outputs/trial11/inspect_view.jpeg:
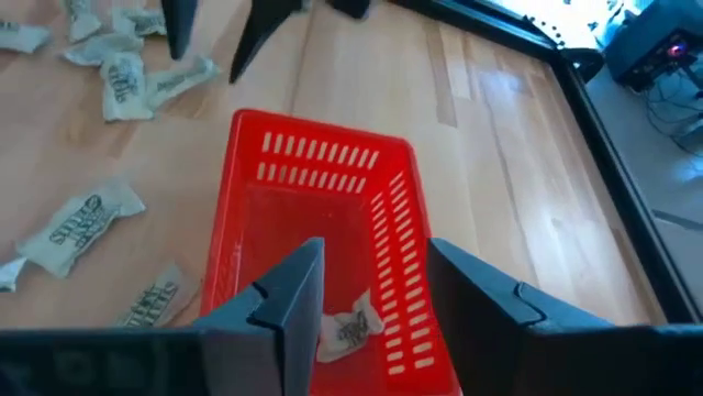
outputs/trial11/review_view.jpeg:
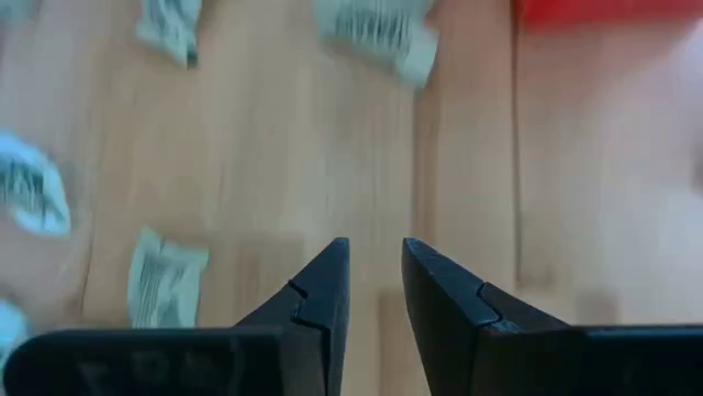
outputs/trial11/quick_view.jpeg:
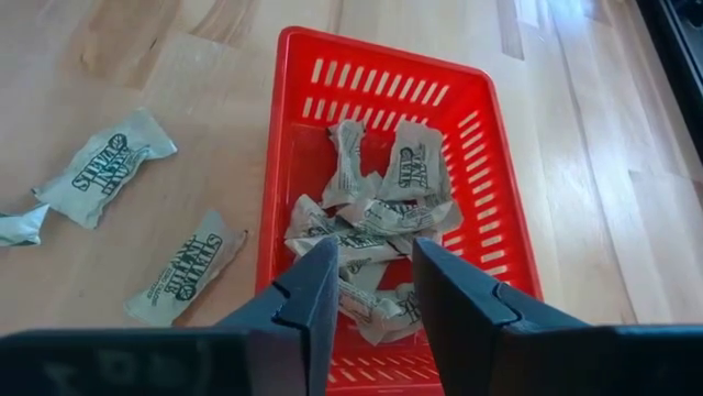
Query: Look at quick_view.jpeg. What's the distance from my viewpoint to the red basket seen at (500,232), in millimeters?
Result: It's roughly 166 mm from the lens.
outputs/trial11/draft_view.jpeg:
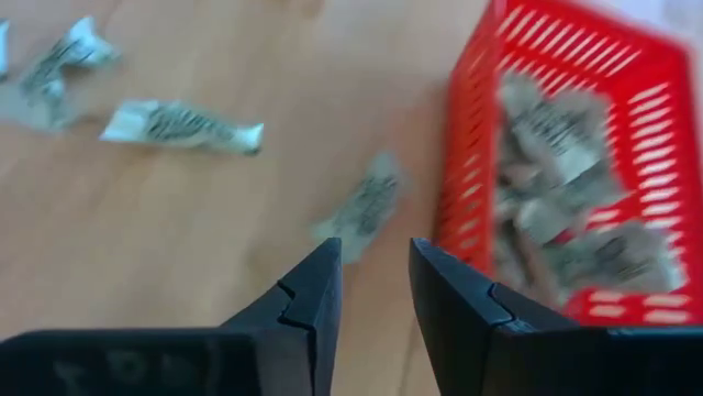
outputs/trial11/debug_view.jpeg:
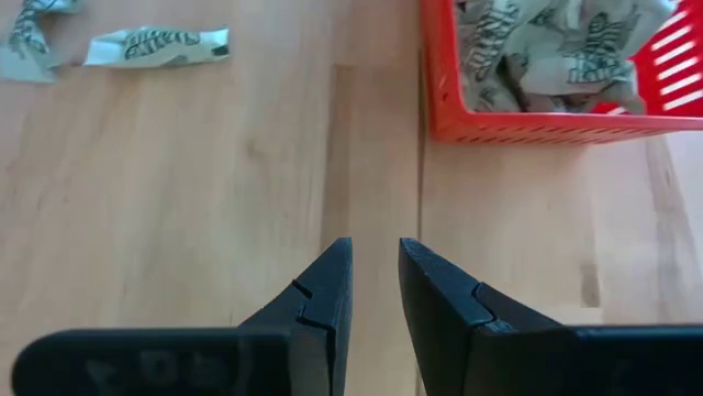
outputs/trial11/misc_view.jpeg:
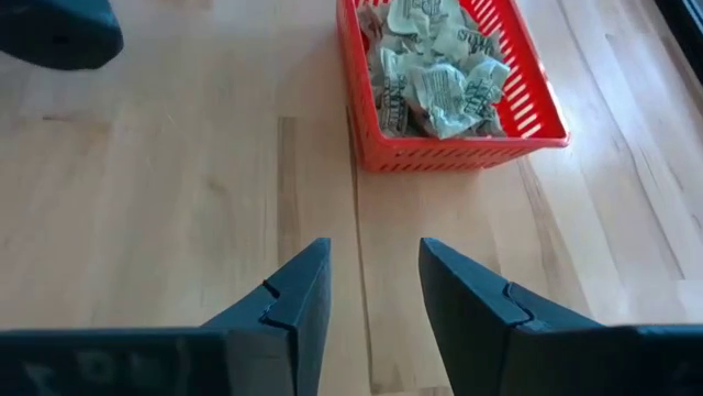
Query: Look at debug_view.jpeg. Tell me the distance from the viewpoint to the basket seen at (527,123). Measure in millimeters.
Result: 115 mm or so.
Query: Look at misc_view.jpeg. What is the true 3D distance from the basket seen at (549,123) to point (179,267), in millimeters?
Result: Estimated: 206 mm.
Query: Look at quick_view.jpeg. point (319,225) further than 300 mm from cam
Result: Nope
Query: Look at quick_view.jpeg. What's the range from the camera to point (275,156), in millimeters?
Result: 133 mm from the camera.
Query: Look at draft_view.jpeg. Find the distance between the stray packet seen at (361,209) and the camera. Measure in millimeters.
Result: Around 160 mm.
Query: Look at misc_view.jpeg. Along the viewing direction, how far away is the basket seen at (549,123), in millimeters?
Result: Estimated at 196 mm.
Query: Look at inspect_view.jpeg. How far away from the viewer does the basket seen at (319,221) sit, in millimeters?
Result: 241 mm, roughly.
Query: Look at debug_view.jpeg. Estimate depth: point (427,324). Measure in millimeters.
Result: Somewhere near 83 mm.
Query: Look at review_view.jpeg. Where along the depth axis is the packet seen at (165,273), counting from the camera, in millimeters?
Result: Its depth is about 141 mm.
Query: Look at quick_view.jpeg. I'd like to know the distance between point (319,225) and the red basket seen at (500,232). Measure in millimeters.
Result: Somewhere around 85 mm.
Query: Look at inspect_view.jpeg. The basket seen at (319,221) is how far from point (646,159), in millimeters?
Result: Roughly 2739 mm.
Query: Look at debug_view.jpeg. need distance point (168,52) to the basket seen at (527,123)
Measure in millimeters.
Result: That's roughly 148 mm.
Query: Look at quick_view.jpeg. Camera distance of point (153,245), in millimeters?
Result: Estimated at 160 mm.
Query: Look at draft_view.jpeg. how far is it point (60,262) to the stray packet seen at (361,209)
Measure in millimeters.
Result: About 118 mm, straight-line.
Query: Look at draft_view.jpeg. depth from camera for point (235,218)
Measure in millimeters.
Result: Its depth is about 153 mm.
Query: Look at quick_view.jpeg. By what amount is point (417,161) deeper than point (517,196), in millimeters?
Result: My estimate is 35 mm.
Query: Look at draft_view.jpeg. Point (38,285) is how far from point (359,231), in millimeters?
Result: 122 mm or so.
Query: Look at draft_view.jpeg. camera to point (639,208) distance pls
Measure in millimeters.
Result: Depth: 175 mm.
